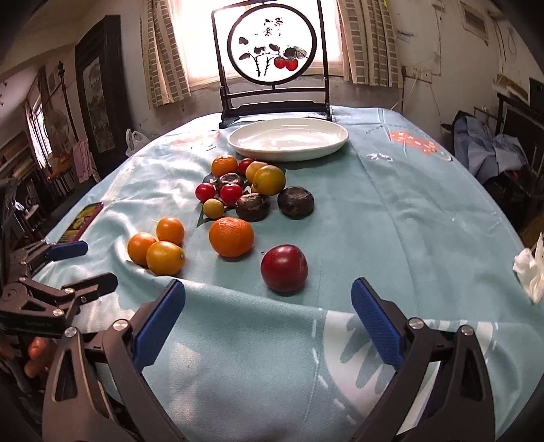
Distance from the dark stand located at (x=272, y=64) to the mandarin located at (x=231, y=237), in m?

I'd say 0.613 metres.

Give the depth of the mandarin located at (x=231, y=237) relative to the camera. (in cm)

19.4 centimetres from the camera.

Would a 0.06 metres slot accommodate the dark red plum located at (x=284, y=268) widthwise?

yep

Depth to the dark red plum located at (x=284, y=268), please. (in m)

It's roughly 0.156 metres from the lens.

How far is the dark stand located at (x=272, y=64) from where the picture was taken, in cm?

The dark stand located at (x=272, y=64) sits about 52.7 centimetres away.

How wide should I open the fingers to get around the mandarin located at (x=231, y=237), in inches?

Something like 1.8 inches.

